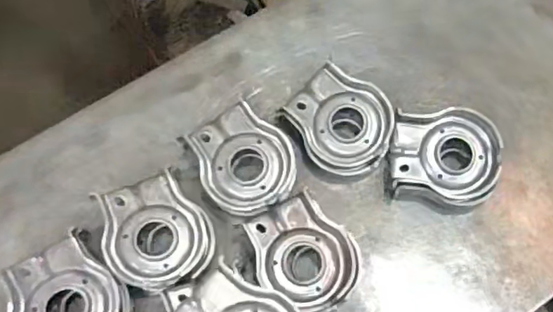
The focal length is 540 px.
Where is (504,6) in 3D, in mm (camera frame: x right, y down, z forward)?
(300, -197, 689)

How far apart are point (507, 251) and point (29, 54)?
1645 millimetres

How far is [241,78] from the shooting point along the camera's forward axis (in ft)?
2.315

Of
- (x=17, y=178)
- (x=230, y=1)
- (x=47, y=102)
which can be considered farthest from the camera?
(x=47, y=102)

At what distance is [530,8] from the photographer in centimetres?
70.2

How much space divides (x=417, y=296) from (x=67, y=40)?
152.8 cm

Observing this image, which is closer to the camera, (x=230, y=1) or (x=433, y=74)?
(x=433, y=74)

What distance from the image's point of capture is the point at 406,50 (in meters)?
0.688

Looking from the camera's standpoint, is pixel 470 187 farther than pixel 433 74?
No

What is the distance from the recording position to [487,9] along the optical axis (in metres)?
0.685

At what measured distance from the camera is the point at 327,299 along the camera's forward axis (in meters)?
0.552

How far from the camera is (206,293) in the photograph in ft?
1.698

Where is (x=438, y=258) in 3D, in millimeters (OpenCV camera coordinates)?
(185, 117, 592)

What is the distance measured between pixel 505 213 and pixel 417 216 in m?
0.104

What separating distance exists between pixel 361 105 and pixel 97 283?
1.149 ft

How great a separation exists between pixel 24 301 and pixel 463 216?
48.2 centimetres

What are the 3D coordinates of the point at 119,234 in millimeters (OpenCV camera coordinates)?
(-166, 85, 598)

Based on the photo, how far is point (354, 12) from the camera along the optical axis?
0.713 metres

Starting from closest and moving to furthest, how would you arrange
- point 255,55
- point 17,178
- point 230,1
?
point 17,178, point 255,55, point 230,1

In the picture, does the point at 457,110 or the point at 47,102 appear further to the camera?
the point at 47,102

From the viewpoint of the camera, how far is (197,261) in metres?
0.585

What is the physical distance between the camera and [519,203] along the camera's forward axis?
601 millimetres

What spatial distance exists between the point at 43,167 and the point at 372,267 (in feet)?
1.293
